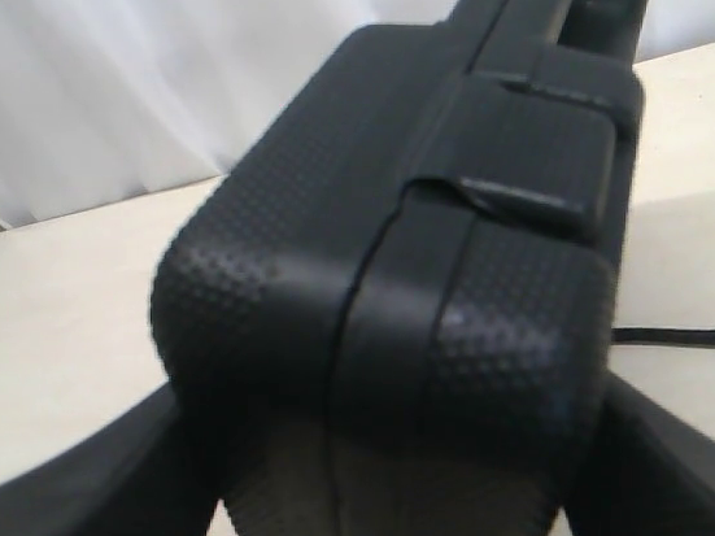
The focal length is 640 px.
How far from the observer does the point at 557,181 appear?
0.074m

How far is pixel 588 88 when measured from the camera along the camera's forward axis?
0.288 feet

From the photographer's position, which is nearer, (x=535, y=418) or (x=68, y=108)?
(x=535, y=418)

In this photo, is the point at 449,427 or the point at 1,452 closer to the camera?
the point at 449,427

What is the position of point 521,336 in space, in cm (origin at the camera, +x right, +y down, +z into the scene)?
(1.6, 0.7, 6.4)

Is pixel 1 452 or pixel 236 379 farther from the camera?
pixel 1 452

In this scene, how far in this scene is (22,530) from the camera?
6.4cm

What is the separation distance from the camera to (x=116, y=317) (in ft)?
1.617

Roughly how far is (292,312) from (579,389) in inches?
1.21

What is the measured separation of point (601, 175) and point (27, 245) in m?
0.649

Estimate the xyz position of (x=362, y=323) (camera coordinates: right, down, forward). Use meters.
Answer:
(0.001, 0.006, 0.067)

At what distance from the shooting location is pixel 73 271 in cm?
56.3

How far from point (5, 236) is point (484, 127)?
68.4 centimetres

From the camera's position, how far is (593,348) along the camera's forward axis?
6.6cm

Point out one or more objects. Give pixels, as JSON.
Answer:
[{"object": "black cord", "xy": [697, 338]}]

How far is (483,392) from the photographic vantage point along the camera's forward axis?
6.4 centimetres

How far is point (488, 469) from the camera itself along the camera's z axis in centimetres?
6.9

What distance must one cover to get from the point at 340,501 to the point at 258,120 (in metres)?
0.507
